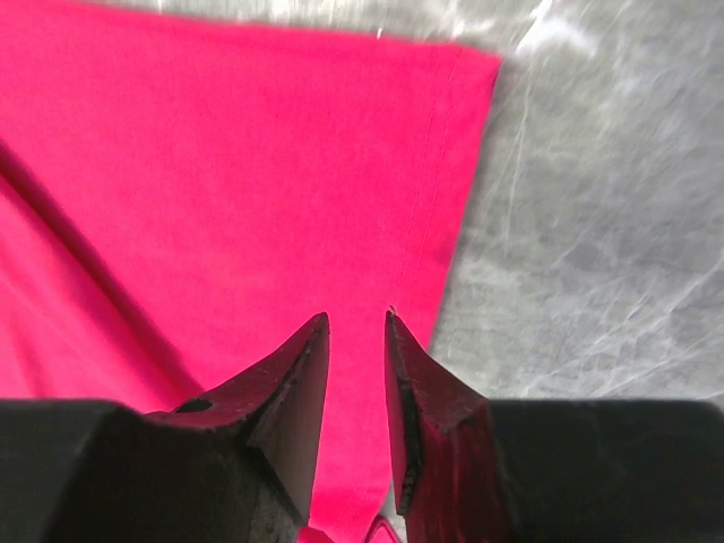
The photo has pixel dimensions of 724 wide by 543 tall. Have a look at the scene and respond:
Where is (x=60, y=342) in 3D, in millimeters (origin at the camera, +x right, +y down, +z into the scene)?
(-185, 43, 262)

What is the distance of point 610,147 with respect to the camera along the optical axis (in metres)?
0.151

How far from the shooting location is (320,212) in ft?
0.608

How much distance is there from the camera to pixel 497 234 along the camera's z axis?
0.175m

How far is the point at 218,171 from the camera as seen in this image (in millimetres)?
186

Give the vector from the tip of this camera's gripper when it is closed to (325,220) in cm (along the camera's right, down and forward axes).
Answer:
(-1.4, -3.9, 3.8)

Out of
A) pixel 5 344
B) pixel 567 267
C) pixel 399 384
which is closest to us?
pixel 399 384

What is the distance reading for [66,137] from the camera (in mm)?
193

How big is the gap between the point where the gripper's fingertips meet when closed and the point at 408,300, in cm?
5.3

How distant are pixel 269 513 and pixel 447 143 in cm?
13.1

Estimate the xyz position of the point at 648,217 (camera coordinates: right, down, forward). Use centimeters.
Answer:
(10.1, -1.9, 16.0)

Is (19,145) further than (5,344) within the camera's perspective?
No

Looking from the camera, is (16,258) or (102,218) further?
(16,258)

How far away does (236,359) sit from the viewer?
0.240 metres

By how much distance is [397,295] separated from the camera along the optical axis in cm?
19.7

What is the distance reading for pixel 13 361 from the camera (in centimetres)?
28.1

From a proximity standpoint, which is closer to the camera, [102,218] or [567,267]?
[567,267]

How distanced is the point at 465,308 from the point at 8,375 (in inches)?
11.84

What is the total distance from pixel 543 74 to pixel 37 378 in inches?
13.16

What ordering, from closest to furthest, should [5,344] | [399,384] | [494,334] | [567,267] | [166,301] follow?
[399,384], [567,267], [494,334], [166,301], [5,344]

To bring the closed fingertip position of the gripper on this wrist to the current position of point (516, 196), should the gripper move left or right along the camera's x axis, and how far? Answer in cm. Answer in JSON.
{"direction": "right", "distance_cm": 6.0}

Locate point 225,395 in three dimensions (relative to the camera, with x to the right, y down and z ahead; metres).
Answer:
(-0.027, 0.023, 0.082)

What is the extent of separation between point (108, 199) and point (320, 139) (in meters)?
0.110

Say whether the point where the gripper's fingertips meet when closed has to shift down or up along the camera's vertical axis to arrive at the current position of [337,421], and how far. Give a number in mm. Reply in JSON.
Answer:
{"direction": "down", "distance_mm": 65}

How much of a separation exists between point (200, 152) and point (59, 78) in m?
0.064

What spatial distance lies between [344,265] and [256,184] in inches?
1.98

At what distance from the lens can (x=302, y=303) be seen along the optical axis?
21.1 centimetres
